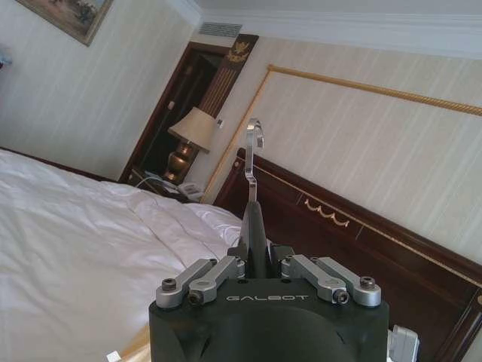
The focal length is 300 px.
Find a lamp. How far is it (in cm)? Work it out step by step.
Pixel: (194, 130)
Edges: (167, 164), (210, 115)
Span in the image = √((210 - 167)² + (164 - 115)²) = 65 px
Real span ≈ 61.7 cm
Depth = focal length · real span / span in the image = 300 · 61.7 / 65 = 284.8 cm
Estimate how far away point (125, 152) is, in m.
3.80
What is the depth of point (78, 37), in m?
2.99
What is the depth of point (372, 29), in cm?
222.5
